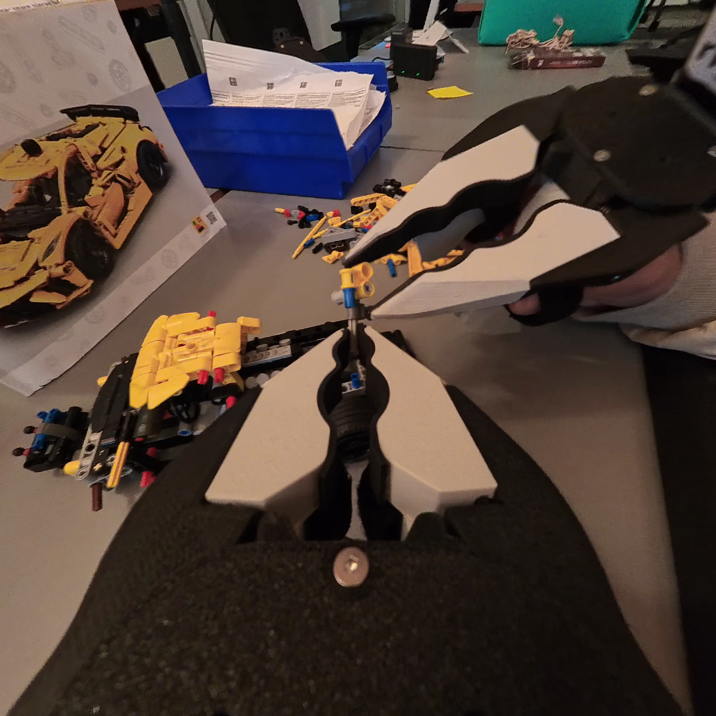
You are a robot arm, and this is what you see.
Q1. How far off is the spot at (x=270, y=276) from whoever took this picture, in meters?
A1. 0.320 m.

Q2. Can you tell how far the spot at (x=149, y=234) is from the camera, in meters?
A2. 0.306 m.

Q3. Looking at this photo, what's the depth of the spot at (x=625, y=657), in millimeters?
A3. 43 mm.

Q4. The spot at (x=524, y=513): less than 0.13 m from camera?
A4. Yes.

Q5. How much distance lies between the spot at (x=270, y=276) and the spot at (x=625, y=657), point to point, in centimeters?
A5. 33.3 cm.

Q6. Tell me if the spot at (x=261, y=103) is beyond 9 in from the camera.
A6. Yes.

